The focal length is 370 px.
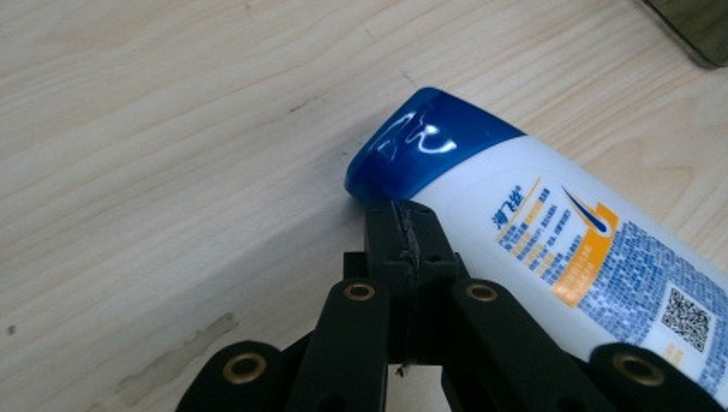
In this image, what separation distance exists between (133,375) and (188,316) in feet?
0.07

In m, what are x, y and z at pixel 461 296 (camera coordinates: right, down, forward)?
(0.018, 0.017, 0.071)

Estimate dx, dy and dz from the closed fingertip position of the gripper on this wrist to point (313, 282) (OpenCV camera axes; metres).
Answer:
(-0.027, 0.018, 0.013)

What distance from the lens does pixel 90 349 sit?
114 millimetres

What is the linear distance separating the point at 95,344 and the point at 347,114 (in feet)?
0.38

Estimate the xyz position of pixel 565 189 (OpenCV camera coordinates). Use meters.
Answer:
(0.062, -0.005, 0.114)

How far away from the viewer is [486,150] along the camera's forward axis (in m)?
0.12

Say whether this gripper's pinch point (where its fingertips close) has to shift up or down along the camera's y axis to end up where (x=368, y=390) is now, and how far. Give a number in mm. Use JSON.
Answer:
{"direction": "down", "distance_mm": 17}

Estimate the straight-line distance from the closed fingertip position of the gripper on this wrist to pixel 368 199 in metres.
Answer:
0.02

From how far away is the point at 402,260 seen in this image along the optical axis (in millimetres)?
77

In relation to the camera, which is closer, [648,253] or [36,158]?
[648,253]

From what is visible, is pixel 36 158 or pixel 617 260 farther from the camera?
pixel 36 158

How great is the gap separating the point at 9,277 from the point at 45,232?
0.053ft

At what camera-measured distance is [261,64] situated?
14.9cm

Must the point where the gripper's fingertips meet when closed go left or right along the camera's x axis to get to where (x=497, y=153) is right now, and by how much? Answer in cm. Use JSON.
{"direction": "right", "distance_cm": 3.2}

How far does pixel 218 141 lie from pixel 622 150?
0.531ft

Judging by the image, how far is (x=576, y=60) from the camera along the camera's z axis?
165 millimetres

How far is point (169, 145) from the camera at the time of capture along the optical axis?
136 mm

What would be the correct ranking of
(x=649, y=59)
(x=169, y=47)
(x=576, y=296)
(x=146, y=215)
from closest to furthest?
(x=576, y=296) < (x=146, y=215) < (x=169, y=47) < (x=649, y=59)

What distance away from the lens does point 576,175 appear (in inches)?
4.71

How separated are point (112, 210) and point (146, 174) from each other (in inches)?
0.65

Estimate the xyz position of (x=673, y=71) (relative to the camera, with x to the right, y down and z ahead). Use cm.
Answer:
(14.1, -6.2, 16.9)

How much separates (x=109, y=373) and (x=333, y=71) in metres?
0.13

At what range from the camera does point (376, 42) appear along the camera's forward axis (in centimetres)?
15.8

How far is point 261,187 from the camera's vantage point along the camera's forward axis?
0.13m

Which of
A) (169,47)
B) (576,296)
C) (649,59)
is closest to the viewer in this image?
(576,296)

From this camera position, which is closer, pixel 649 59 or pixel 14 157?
pixel 14 157
